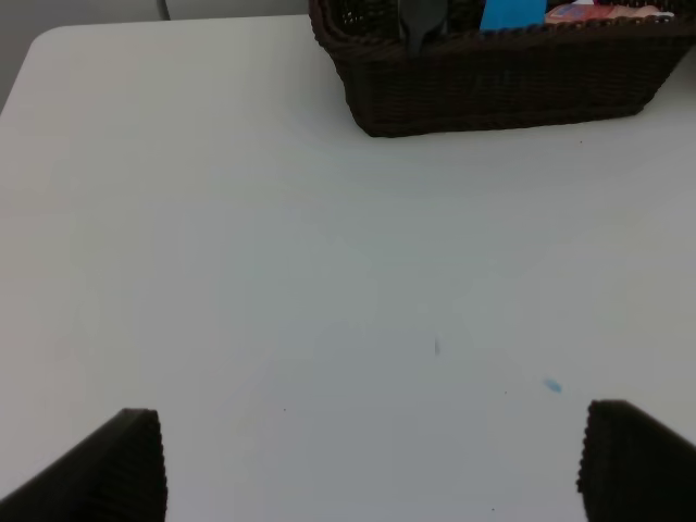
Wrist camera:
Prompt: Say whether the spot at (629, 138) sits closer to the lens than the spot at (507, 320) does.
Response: No

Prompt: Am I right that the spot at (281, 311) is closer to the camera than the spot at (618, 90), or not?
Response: Yes

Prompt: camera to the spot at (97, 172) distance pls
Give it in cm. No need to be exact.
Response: Roughly 52 cm

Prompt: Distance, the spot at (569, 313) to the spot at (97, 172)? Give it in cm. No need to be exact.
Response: Roughly 37 cm

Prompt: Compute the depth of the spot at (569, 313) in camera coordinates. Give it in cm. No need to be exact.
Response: Roughly 43 cm

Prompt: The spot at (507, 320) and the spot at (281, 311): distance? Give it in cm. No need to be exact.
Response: Roughly 15 cm

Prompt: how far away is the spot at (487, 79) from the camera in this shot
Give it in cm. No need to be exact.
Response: Roughly 48 cm

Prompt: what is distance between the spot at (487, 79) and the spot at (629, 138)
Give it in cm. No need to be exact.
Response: Roughly 13 cm

